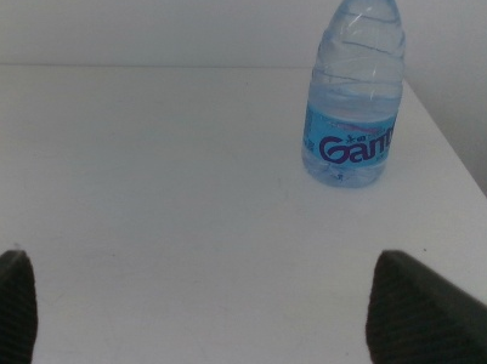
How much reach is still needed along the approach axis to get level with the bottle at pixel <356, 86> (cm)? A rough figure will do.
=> 28 cm.
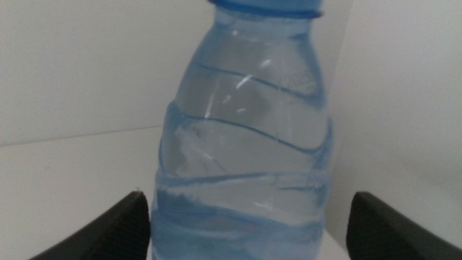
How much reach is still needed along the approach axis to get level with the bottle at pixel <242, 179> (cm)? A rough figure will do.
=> 15 cm.
